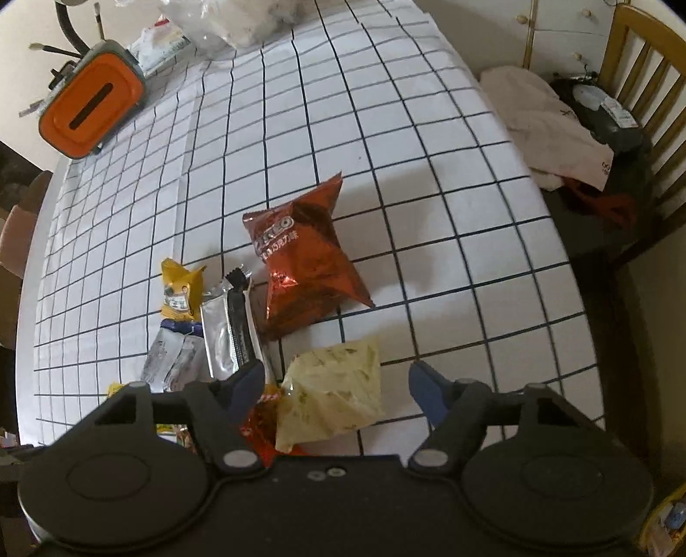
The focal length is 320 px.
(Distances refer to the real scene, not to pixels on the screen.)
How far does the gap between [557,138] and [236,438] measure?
68.7cm

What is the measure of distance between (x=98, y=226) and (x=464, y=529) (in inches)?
18.92

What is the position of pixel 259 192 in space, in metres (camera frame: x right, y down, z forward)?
(-0.076, -0.079, 0.280)

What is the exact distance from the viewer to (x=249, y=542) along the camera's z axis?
0.04 m

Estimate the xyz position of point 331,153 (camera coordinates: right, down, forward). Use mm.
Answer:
(-10, -112, 274)

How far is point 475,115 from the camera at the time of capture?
0.25m

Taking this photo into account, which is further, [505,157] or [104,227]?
[104,227]

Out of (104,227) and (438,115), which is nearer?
(438,115)

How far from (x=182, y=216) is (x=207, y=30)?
0.31m

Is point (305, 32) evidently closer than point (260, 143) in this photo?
No

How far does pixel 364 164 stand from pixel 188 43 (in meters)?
0.53

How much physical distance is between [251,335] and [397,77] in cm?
28.7

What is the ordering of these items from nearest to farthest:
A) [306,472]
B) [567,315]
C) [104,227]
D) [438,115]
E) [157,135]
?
[306,472], [567,315], [438,115], [104,227], [157,135]

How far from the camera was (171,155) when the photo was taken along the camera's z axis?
13.41 inches

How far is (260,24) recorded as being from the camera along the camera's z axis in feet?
1.14

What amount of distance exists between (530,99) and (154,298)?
2.386 ft

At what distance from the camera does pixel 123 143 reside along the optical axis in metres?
0.40

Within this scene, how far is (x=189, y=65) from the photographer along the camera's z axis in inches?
16.50

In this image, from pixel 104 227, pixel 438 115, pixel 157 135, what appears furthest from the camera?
pixel 157 135

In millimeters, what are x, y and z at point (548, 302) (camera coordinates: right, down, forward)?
(143, 16, 191)

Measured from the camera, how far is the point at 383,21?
33.1 cm

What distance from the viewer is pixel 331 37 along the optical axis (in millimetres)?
343

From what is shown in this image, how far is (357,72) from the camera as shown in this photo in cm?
30.5
